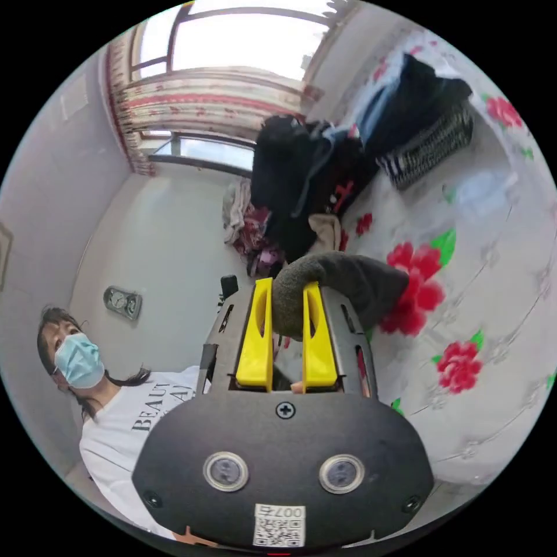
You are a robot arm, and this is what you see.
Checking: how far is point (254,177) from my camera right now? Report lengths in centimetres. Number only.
53.0
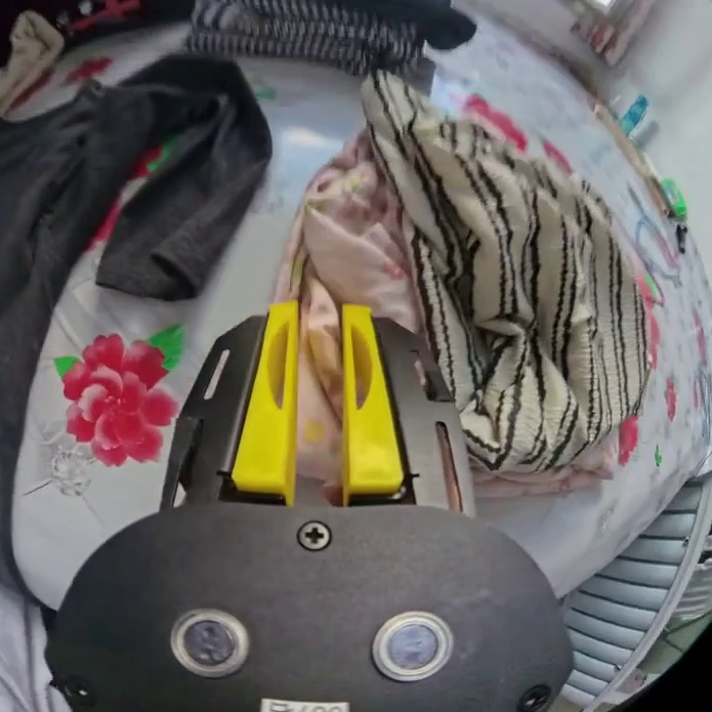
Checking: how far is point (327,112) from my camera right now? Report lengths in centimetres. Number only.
22.2
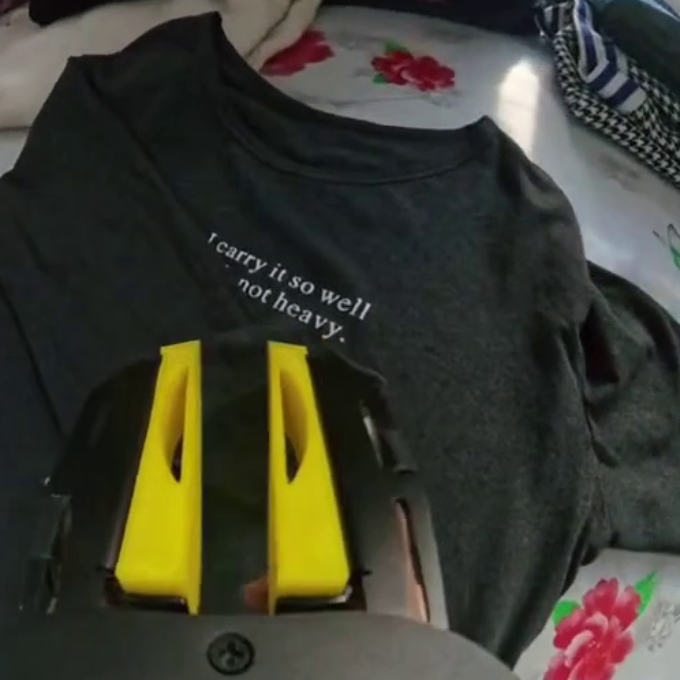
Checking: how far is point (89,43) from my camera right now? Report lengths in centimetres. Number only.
29.5
